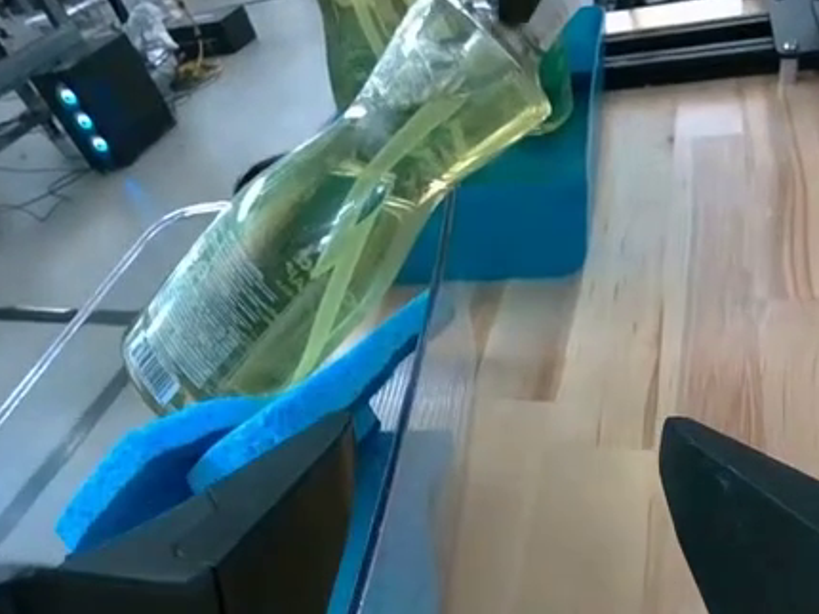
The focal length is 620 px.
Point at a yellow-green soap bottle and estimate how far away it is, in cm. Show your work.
Position in the image: (345, 241)
Endpoints: (298, 147), (409, 249)
Apparent size = sqrt((409 - 298)**2 + (249 - 147)**2) = 151 px
Physical size ~ 5.7 cm
Distance from the camera = focal length * physical size / apparent size = 620 * 5.7 / 151 = 23.4 cm
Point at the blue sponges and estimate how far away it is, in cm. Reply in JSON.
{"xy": [233, 441], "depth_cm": 20.8}
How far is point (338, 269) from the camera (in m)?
0.24
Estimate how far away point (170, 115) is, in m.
3.40
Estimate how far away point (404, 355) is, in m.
0.24
